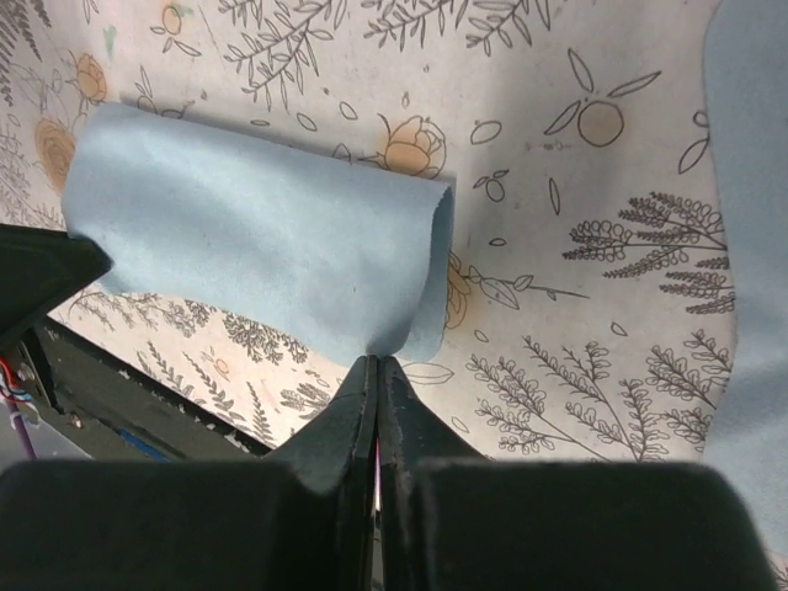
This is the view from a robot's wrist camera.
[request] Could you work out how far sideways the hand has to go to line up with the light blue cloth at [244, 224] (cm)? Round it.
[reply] 4 centimeters left.
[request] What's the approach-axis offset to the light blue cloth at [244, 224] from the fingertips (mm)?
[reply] 42 millimeters.
